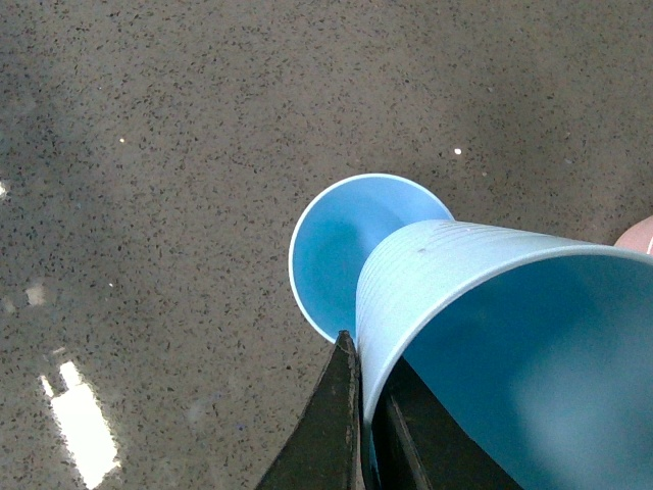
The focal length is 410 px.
Q1. Does the camera see the surface at (410, 143) at a greater distance than the surface at (51, 250)? Yes or no?
A1. Yes

Q2. depth of the surface at (119, 333)
I need it in cm. Reply in plain English.
A2. That's 23 centimetres.

Q3. How far is the surface at (218, 187) away from the surface at (46, 214)? I need it in cm. Reply in plain English.
A3. About 10 centimetres, straight-line.

Q4. How far does the surface at (250, 403) lie from the point of view of this shot? I need it in cm. Reply in plain English.
A4. Roughly 23 centimetres from the viewpoint.

Q5. From where this photo was taken, how far away is the surface at (218, 187)? I need it in cm. Reply in plain English.
A5. Approximately 24 centimetres.

Q6. Can you tell how far the surface at (179, 382) is from the camera? I need it in cm. Reply in plain English.
A6. 23 centimetres.

Q7. How far is the surface at (410, 143) to the surface at (119, 333)? I need it in cm. Reply in plain English.
A7. 21 centimetres

Q8. the depth at the surface at (46, 214)? I need it in cm. Reply in plain English.
A8. Approximately 23 centimetres.

